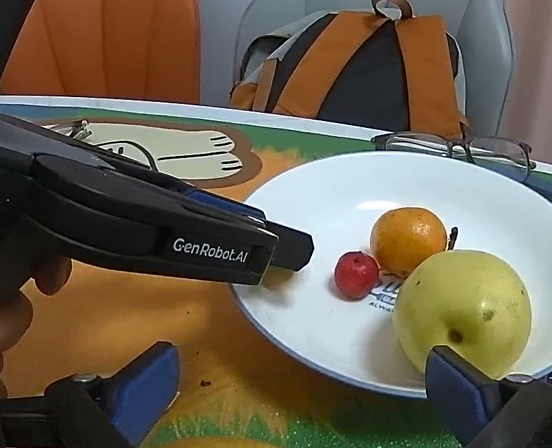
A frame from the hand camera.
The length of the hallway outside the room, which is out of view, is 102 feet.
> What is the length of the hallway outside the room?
102 feet
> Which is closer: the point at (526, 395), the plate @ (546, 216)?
The point at (526, 395).
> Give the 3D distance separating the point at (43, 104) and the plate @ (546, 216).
56.8 cm.
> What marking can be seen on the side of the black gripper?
The gripper has the text "GenRobot.AI" printed on it in white letters.
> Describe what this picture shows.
A black gripper reaches over a white dish holding several fruits on a colorful table, with eyeglasses, chairs and a backpack behind it.
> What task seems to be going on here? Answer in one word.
Grasping
